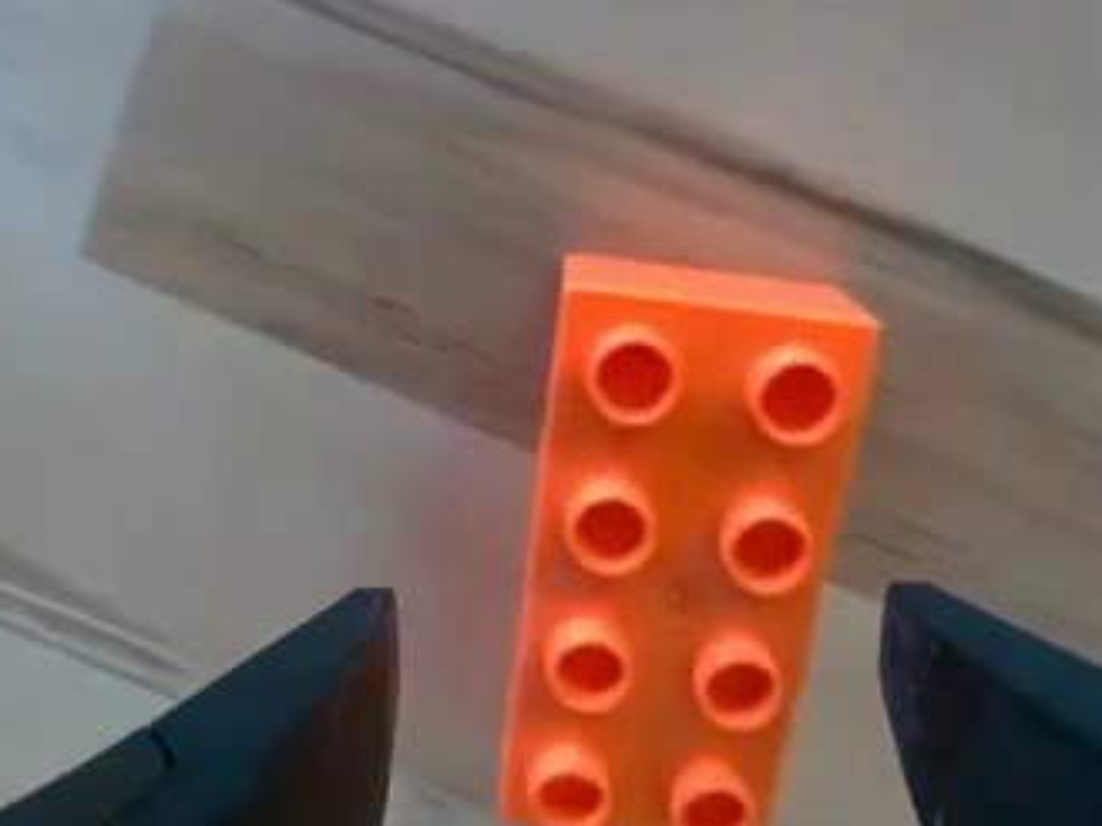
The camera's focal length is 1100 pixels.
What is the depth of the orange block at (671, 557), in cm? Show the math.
Real span ≈ 3.0 cm
Endpoints: (533, 538), (822, 579)
Span in the image = sqrt((822 - 533)^2 + (579 - 538)^2) = 292 px
Depth = focal length * real span / span in the image = 1100 * 3.0 / 292 = 11.3 cm
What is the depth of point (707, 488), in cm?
10.9
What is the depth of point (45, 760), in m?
0.148
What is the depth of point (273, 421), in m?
0.133
